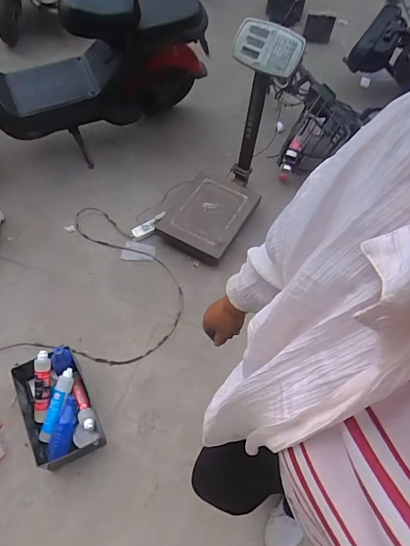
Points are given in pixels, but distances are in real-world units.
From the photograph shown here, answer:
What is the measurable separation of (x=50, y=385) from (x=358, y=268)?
4.223 ft

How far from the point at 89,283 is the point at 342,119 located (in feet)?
4.975

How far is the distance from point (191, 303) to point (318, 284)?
1358mm

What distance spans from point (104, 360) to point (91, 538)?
54.4cm

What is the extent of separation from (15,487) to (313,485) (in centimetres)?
127.9

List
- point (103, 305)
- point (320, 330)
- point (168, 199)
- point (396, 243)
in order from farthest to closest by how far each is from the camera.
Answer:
point (168, 199) → point (103, 305) → point (320, 330) → point (396, 243)

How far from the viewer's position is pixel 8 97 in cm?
171.6

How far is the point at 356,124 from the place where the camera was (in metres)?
2.105

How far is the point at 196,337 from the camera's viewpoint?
151.6cm

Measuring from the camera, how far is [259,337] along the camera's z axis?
0.345 metres

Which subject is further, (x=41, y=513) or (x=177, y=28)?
(x=177, y=28)

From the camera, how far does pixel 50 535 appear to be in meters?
1.175

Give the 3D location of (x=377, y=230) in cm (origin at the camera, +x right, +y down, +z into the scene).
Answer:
(10.4, -2.6, 24.0)

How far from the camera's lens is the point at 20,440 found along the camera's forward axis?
1295mm

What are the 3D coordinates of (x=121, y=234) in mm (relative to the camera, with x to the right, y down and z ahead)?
(-369, -170, 1762)

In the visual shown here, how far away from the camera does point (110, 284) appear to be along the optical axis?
1.651m

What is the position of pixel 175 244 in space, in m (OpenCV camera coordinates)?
(-0.127, -0.124, 1.736)

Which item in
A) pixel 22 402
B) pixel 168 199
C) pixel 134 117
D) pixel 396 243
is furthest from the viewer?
pixel 134 117

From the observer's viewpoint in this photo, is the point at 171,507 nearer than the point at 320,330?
No

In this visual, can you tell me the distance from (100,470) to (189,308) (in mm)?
652

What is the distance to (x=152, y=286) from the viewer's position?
166.0 centimetres

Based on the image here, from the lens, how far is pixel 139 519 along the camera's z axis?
121.0 cm

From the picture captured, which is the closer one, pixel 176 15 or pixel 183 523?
pixel 183 523
